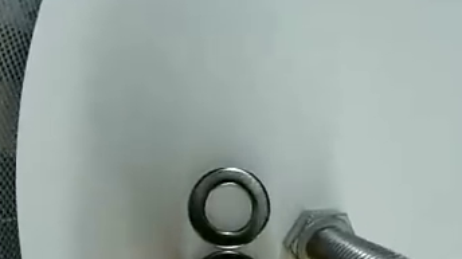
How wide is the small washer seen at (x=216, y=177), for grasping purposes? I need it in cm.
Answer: Best guess: 4 cm.
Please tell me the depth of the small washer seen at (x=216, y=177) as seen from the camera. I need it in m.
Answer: The depth is 0.13 m.
